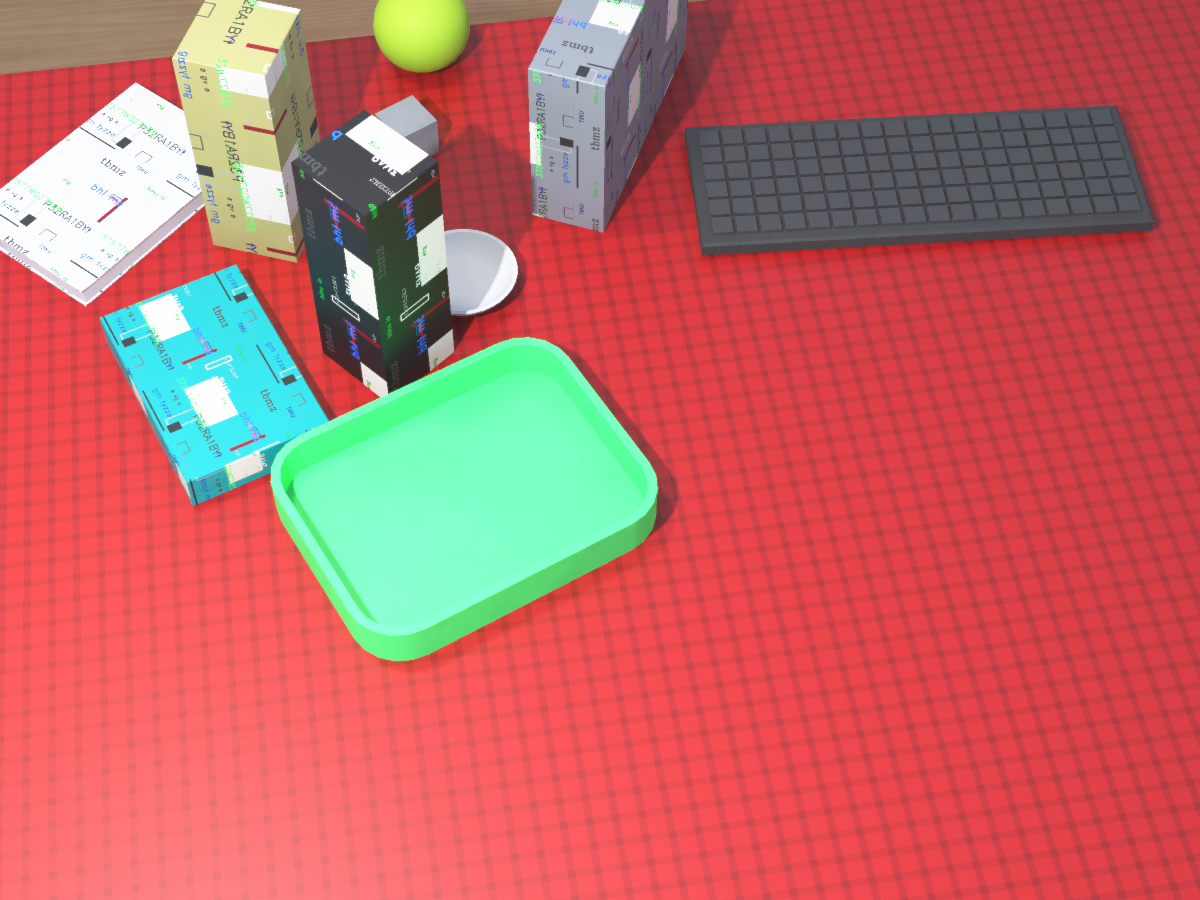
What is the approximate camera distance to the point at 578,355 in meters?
1.51

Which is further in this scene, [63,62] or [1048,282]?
[63,62]

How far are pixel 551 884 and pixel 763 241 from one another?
552 mm

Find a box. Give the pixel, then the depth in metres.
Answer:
(597,101), 1.468 metres

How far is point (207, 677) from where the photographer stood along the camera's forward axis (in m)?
1.35

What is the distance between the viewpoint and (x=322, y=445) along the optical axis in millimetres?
1435

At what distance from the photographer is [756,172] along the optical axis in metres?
1.60

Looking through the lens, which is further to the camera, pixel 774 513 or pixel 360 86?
pixel 360 86

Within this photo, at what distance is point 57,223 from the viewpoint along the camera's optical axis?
156.1 centimetres

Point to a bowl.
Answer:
(477, 271)

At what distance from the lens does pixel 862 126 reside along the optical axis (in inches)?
64.13

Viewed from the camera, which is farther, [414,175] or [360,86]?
[360,86]

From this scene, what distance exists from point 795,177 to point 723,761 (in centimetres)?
51.6

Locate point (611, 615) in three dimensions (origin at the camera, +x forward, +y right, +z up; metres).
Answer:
(1.377, 0.008, -0.114)

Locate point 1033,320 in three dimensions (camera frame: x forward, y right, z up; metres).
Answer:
(1.533, 0.332, 0.099)

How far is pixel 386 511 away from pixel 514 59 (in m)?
0.47

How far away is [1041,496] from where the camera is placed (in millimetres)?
1438

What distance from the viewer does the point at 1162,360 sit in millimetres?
1511

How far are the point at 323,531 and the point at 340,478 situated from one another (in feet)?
0.15
